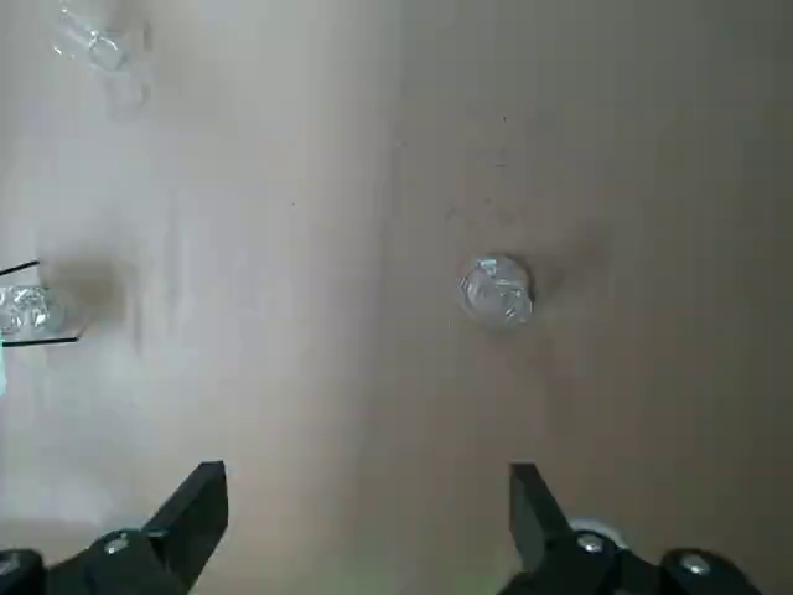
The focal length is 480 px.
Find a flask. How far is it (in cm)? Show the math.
Pixel: (496, 289)
Edge pixels: (487, 256), (509, 326)
Apparent span = √((509 − 487)² + (326 − 256)²) = 73 px
Actual span ≈ 9.2 cm
Distance = focal length × actual span / apparent span = 480 × 9.2 / 73 = 60.5 cm
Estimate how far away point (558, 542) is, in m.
0.10
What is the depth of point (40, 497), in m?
0.67
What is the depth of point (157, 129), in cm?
59.3
